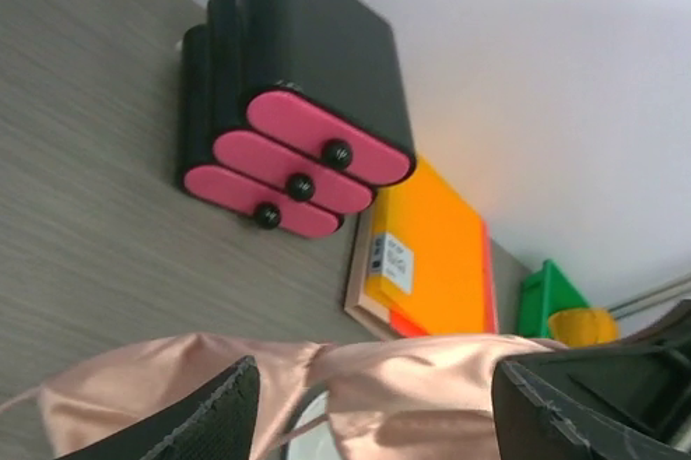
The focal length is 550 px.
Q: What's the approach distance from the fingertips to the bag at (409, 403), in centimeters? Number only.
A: 5.7
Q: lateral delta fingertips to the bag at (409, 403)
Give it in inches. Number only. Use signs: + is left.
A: -0.5
